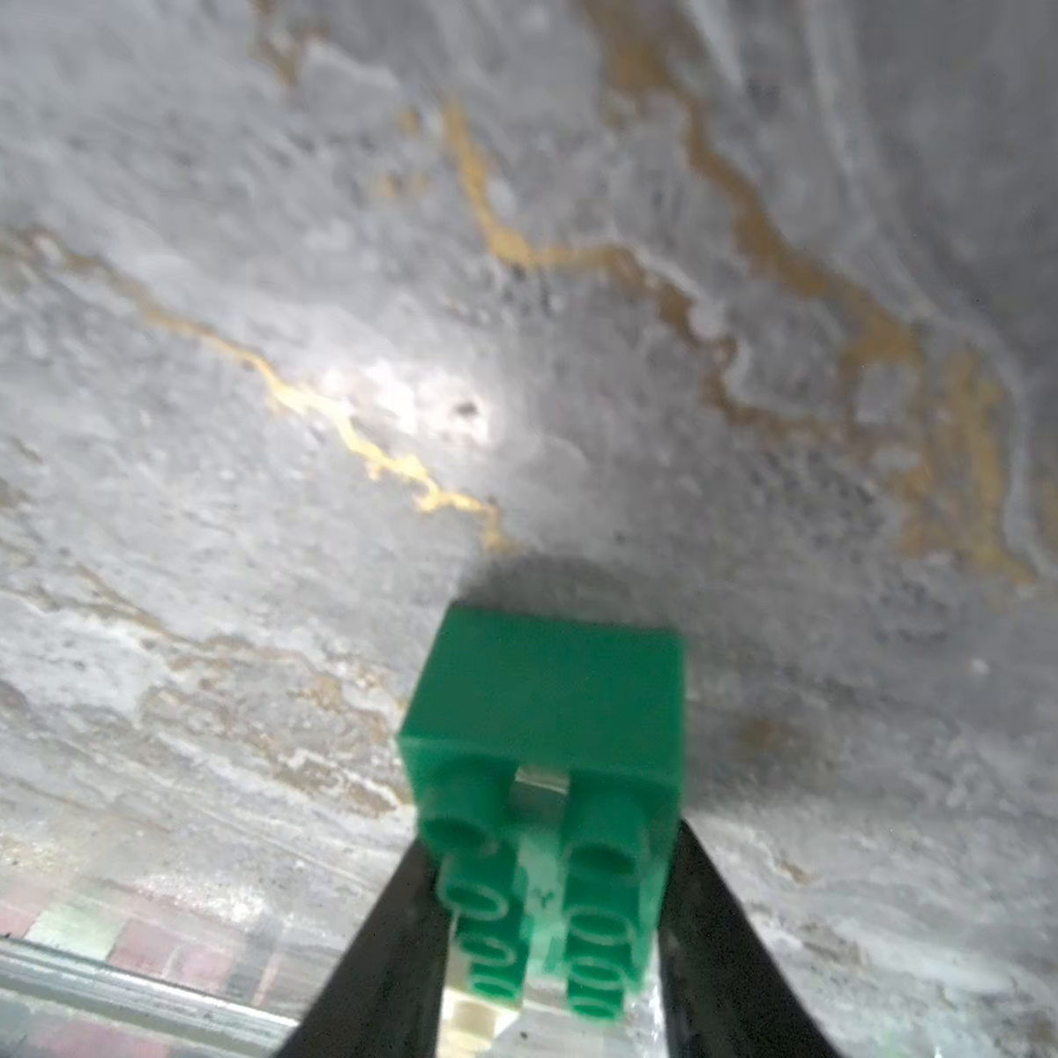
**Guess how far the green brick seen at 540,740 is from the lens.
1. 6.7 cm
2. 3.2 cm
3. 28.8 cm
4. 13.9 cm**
1

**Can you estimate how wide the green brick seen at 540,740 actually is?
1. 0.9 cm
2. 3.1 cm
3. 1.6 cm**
2

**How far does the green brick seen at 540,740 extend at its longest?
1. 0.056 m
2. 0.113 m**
1

